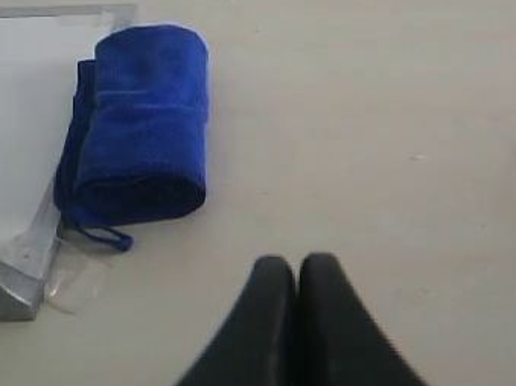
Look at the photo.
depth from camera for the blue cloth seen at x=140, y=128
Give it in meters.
~0.396 m
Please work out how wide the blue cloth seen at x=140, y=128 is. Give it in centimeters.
~8.0 cm
